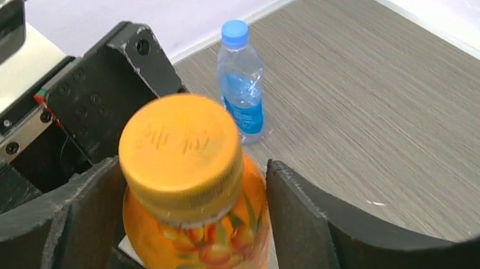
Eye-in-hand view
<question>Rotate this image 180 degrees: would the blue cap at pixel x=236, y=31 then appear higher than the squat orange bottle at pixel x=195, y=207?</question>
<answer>No</answer>
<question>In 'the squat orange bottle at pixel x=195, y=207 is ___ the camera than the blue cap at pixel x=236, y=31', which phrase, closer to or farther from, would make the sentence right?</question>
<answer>Closer to</answer>
